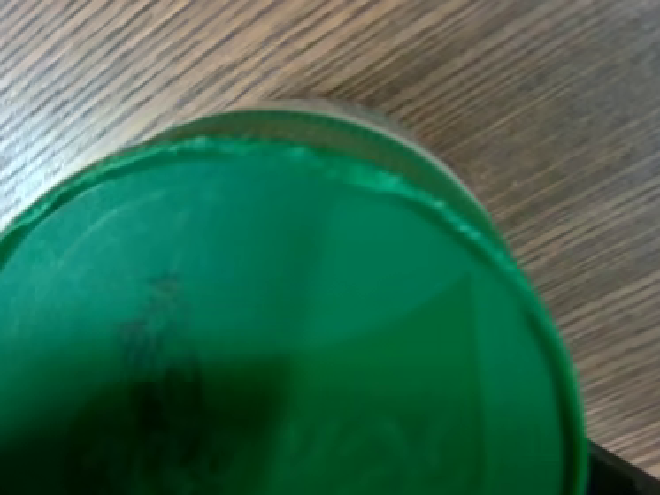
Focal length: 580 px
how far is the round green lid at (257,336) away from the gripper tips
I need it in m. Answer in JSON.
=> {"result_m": 0.04}
